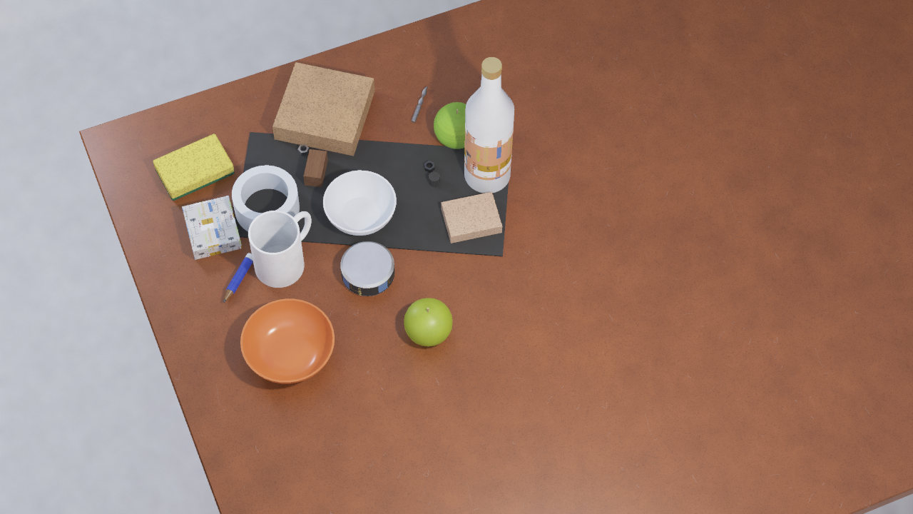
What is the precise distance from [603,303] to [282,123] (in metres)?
0.61

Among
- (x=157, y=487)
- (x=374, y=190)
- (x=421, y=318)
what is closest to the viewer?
(x=421, y=318)

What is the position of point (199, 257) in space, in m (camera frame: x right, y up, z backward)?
(-0.411, -0.001, -2.787)

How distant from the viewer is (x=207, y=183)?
2.86m

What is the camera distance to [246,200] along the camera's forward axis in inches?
111.95

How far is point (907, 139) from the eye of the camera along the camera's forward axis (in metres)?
2.92

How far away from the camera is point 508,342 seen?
272.1cm

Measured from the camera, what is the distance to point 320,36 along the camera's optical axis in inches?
156.78

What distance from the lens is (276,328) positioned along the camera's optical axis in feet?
8.93

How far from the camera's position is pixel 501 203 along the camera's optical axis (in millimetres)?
2845

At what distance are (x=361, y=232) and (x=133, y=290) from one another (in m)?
1.03

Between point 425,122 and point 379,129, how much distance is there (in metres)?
0.08

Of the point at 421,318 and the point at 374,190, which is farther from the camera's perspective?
the point at 374,190

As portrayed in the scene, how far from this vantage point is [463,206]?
9.236 feet

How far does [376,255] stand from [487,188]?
22.4cm

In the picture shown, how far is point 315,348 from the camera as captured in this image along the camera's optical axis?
106.58 inches

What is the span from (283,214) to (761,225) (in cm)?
77.2

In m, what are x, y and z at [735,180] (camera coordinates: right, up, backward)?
(0.459, 0.126, -2.873)

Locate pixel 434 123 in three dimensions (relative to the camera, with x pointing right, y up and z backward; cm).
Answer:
(-3.7, 21.9, -287.0)

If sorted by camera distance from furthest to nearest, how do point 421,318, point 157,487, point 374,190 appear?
point 157,487 → point 374,190 → point 421,318

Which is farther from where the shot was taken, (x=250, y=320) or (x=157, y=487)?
(x=157, y=487)

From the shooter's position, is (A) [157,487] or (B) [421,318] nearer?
(B) [421,318]

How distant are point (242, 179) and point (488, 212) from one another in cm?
39.9
